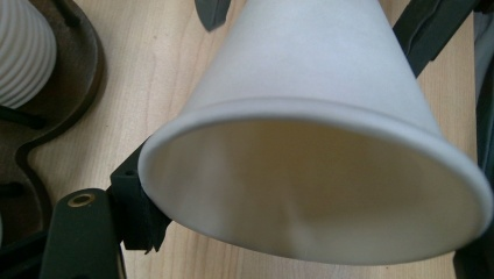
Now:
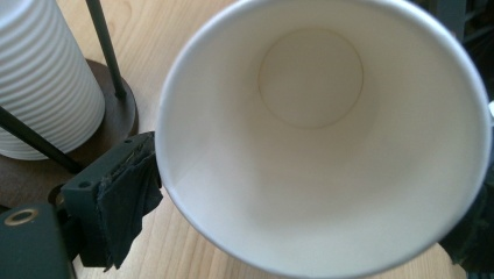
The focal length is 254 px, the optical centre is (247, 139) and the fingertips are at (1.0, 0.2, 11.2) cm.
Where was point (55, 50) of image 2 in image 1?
out of view
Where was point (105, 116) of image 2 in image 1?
[59, 55]
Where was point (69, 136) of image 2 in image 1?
[15, 86]
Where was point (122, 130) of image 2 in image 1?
[86, 70]
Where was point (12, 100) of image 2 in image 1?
out of view
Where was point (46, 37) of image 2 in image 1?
out of view
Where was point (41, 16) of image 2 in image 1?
out of view
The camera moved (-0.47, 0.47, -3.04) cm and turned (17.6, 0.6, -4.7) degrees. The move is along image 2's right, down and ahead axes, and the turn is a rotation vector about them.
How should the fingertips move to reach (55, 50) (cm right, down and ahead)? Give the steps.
Same point in image 1: out of view, so can't triangulate
Depth ≈ 12.2 cm
Right of the camera = (x - centre x) * depth / focal length = (55 - 247) * 12.2 / 254 = -9.2 cm
Down from the camera = (y - centre y) * depth / focal length = (50 - 139) * 12.2 / 254 = -4.3 cm
Offset = (right, down, depth) - fingertips = (-9.2, -4.3, 12.2) - (1.0, 0.2, 11.2) = (-10.2, -4.5, 1.0) cm
If I closed now, would that point be between the fingertips? no
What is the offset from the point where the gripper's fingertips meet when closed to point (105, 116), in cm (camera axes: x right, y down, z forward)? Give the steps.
Same point in image 1: (59, 55)
Lens distortion: small
Corrected for the turn = (59, 55) rotated by (-17.6, -0.6, 4.7) degrees = (70, 121)
Parallax in x = 70 - 105 = -35 px
Pixels from centre = 70 - 247 = -177 px
Depth = (focal length * move right - pixels from centre * move ahead) / parallax = (254 * (-0.47) - (-177) * (-3.04)) / (-35) = (-119.38 - 538.08) / (-35) = -657.46 / (-35) = 18.8 cm
Right of the camera = (x - centre x) * depth / focal length = (105 - 247) * 18.8 / 254 = -10.5 cm
Down from the camera = (y - centre y) * depth / focal length = (116 - 139) * 18.8 / 254 = -1.7 cm
Offset = (right, down, depth) - fingertips = (-10.5, -1.7, 18.8) - (1.0, 0.2, 11.2) = (-11.5, -1.9, 7.6) cm
If I closed now, would that point be between the fingertips? no
